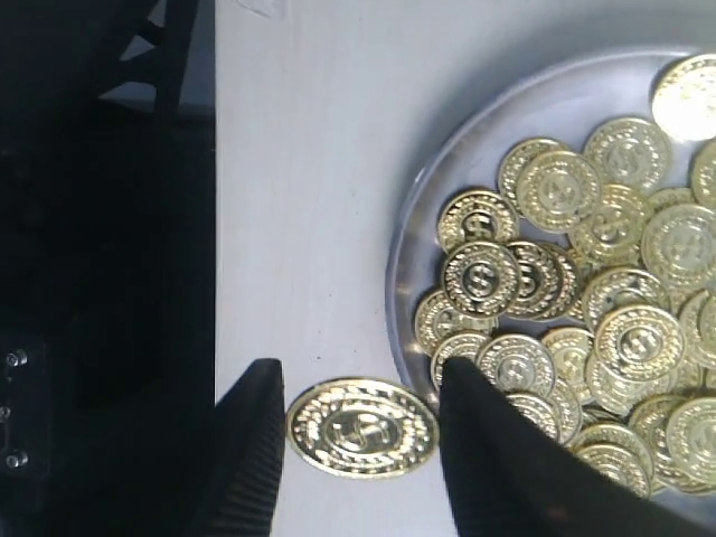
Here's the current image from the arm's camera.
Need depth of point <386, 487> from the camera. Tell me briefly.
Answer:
The z-distance from the camera to point <386, 487> is 26.3 centimeters.
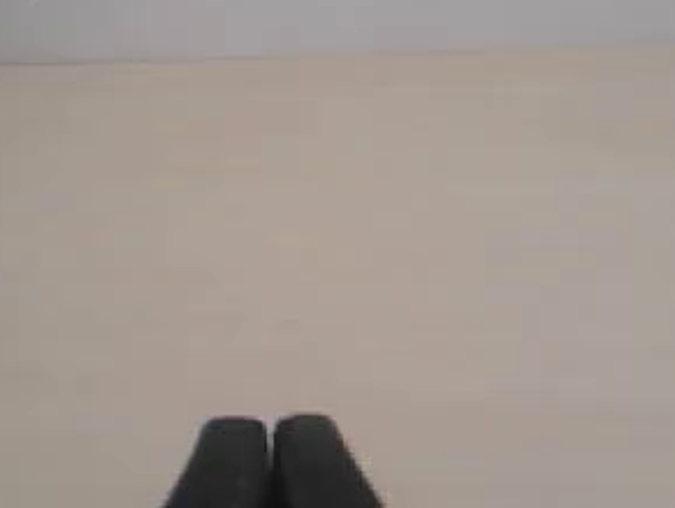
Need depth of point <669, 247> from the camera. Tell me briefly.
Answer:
The z-distance from the camera to point <669, 247> is 51.1 centimeters.
